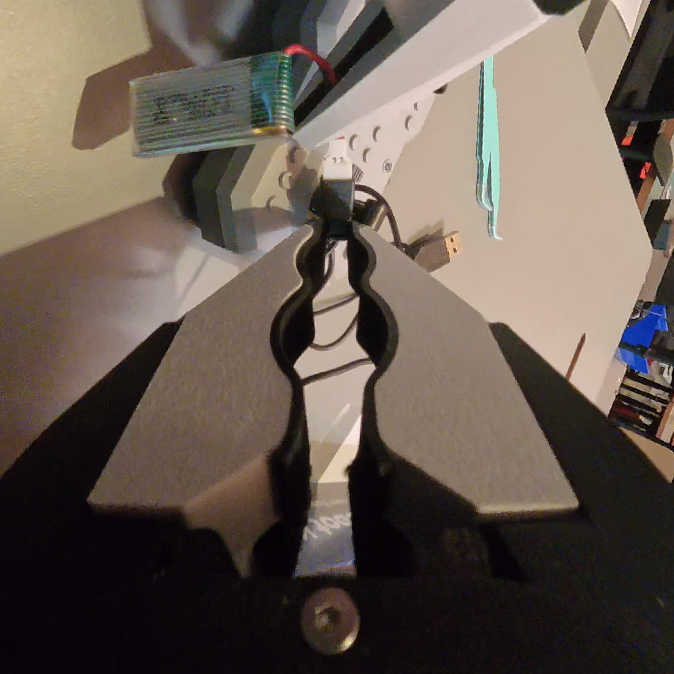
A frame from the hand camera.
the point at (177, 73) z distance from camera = 11.5cm.
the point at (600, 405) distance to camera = 208.9cm.
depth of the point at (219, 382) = 8.3cm.
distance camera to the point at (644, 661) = 5.1cm.
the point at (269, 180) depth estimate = 14.0cm.
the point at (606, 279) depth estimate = 54.5cm.
